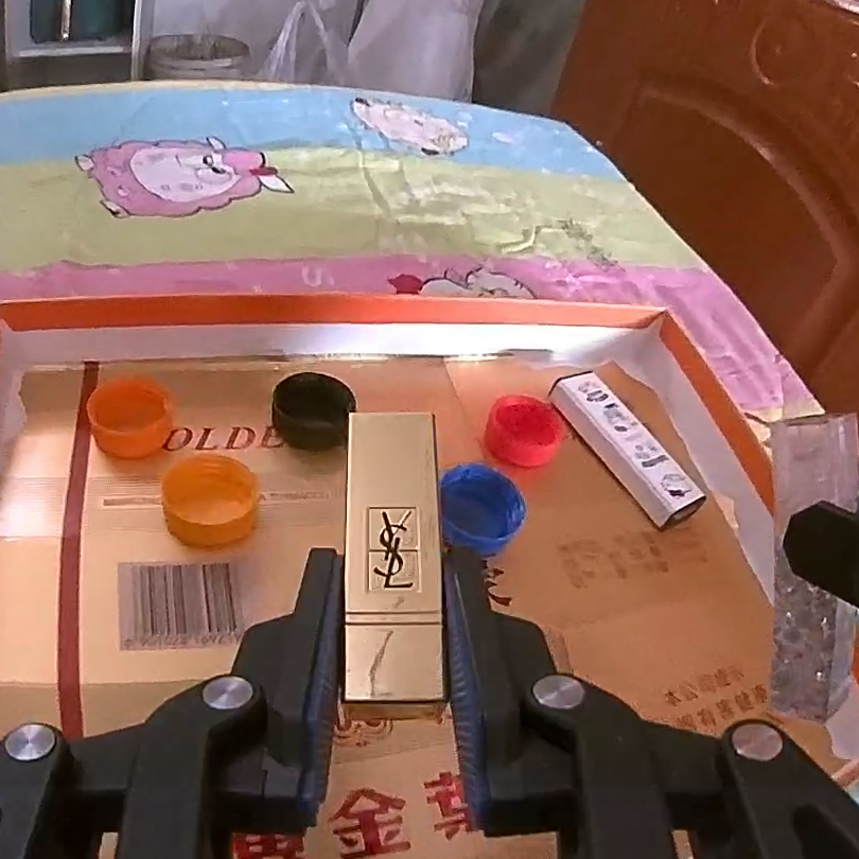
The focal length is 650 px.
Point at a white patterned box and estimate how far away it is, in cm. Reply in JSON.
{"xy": [624, 433], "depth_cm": 25.5}
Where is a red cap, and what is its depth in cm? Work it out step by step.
Location: (522, 430)
Endpoints: (484, 422), (560, 447)
Size in pixels = √((560 - 484)² + (447 - 422)²) = 80 px
Actual size ≈ 3.1 cm
Depth = focal length × actual size / size in pixels = 650 × 3.1 / 80 = 25.2 cm
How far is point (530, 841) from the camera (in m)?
0.15
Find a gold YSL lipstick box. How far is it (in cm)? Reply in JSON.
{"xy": [391, 549], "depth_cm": 11.6}
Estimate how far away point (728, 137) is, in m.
0.67
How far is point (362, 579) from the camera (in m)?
0.11
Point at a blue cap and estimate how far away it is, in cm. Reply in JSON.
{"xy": [483, 507], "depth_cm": 21.5}
